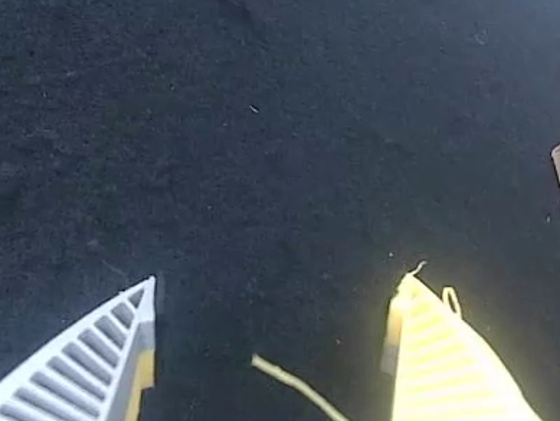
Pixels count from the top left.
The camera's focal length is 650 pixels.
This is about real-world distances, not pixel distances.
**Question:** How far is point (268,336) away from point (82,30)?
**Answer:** 0.132 m

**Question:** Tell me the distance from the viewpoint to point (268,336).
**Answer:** 0.215 m

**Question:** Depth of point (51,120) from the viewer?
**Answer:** 0.218 m

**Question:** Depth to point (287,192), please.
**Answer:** 0.247 m

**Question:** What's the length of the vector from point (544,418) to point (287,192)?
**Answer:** 0.125 m

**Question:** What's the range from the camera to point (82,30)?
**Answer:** 0.242 m

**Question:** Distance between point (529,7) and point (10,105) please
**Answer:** 0.303 m

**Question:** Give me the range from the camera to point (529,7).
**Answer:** 0.390 m

